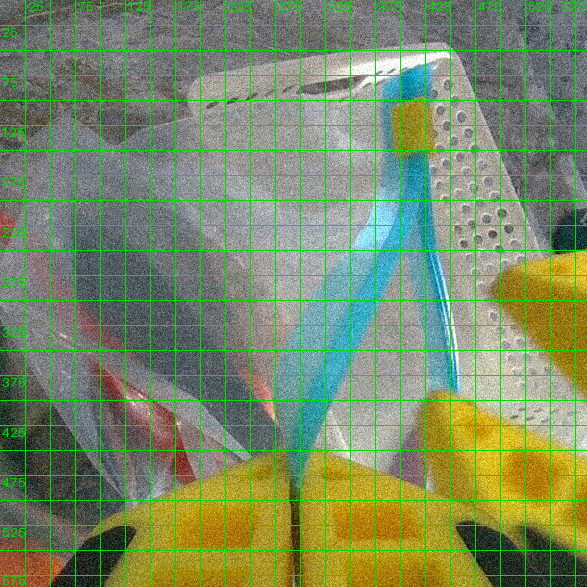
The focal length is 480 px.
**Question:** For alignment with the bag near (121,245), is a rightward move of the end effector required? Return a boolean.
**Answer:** false

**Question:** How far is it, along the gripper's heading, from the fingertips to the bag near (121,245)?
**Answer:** 21.1 centimetres

